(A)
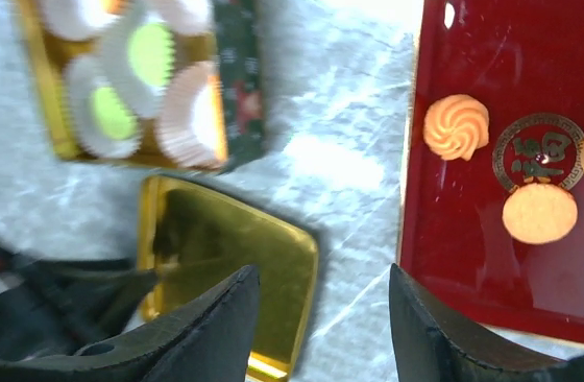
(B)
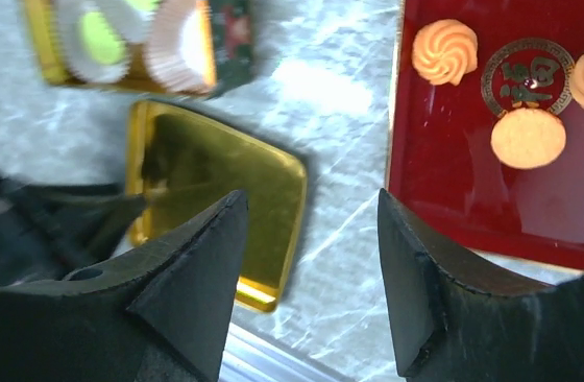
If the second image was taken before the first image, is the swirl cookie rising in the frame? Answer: no
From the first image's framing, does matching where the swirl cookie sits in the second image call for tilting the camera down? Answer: yes
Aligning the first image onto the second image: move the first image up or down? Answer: up
